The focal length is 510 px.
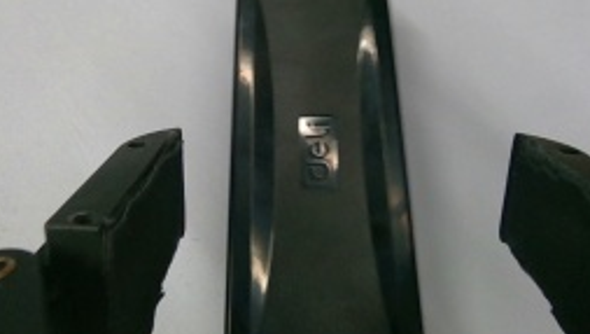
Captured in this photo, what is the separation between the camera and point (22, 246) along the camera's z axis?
15.9 centimetres

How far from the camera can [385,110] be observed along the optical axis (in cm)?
14.6

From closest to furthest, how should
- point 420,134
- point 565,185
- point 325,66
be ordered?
point 565,185, point 325,66, point 420,134

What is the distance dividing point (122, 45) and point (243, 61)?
6.0cm

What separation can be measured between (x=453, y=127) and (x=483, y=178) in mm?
20

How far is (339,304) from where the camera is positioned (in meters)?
0.129

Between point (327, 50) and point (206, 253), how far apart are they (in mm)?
73

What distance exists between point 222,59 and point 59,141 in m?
0.062

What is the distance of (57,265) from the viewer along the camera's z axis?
0.068 metres

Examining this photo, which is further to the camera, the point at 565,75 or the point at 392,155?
the point at 565,75

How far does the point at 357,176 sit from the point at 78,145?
0.096 metres

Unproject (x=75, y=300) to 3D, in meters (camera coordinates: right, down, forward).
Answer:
(-0.030, 0.018, 0.070)

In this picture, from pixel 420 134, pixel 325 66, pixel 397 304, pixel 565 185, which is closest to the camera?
pixel 565 185

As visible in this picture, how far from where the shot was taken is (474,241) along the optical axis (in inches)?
6.41

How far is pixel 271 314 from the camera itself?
0.420 feet

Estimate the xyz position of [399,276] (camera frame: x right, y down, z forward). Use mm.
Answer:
(27, 28, 132)

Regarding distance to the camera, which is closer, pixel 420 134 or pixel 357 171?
pixel 357 171

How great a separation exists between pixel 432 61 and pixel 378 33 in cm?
3.8

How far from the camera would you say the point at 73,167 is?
0.167m

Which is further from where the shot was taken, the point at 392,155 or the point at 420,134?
the point at 420,134

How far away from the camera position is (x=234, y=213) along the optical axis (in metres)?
0.136

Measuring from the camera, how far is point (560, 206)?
0.083 meters

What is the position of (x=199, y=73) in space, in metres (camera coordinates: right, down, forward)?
(-0.034, -0.034, 0.180)
